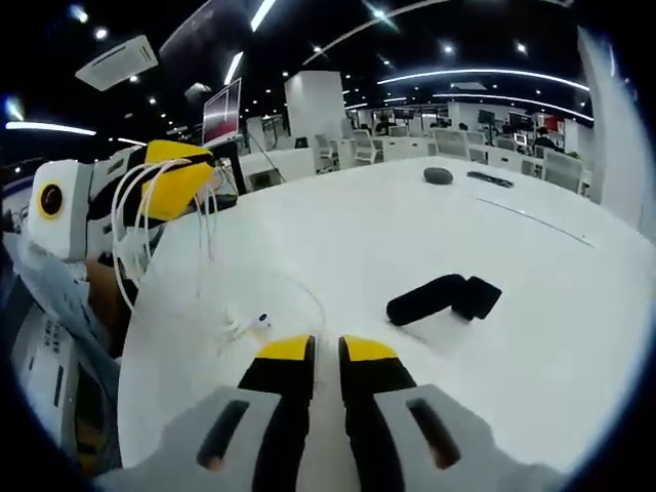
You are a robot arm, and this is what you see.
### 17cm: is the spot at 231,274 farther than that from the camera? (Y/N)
Y

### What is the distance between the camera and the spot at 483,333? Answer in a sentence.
From the lens, the spot at 483,333 is about 11.6cm away.

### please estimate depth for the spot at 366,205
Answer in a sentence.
The spot at 366,205 sits 37.1cm from the camera.

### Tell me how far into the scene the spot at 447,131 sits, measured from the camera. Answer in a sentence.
Judging by eye, the spot at 447,131 is 179.6cm from the camera.

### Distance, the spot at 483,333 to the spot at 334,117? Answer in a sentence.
Going straight from the spot at 483,333 to the spot at 334,117 covers 463.0cm.

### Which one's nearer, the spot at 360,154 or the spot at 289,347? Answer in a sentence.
The spot at 360,154 and the spot at 289,347 differ in depth, and the closer of them is the spot at 289,347.

